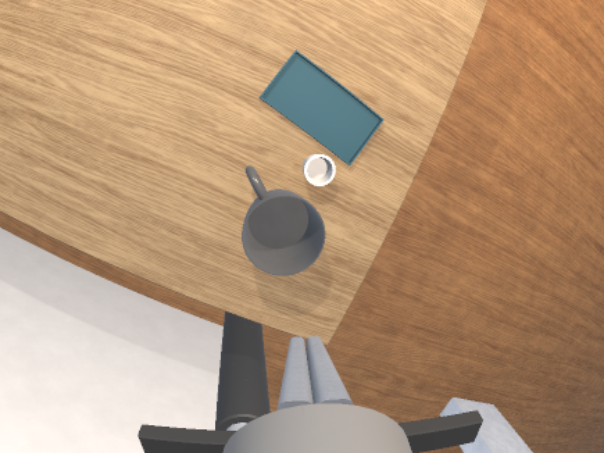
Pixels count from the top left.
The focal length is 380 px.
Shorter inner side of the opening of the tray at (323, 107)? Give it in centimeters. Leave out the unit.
6.7
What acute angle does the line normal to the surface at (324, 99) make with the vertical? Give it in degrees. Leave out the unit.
0
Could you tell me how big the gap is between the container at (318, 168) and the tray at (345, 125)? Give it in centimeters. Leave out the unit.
1.0
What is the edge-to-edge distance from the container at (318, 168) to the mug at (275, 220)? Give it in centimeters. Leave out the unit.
1.8
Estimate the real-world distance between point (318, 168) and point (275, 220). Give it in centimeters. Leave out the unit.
8.0
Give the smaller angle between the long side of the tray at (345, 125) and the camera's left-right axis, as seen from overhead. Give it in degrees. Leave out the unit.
37
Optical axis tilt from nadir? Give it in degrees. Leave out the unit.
17
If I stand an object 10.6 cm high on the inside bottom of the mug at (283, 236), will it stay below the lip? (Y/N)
N
